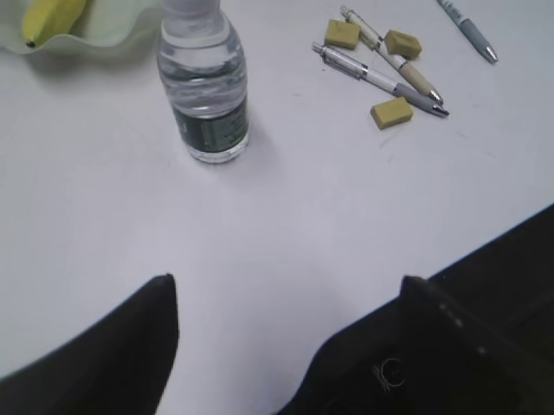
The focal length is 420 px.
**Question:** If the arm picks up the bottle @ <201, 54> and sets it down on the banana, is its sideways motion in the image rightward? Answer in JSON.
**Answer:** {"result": "no"}

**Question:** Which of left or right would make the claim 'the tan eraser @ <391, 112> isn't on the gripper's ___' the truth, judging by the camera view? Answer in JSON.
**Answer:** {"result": "left"}

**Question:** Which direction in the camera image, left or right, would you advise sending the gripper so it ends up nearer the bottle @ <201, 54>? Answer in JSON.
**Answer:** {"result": "left"}

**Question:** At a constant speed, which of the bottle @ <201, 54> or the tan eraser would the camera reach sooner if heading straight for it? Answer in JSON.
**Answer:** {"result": "the bottle"}

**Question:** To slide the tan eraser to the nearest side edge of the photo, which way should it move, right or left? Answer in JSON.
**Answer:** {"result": "right"}

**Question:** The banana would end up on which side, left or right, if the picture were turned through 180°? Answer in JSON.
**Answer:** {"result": "right"}

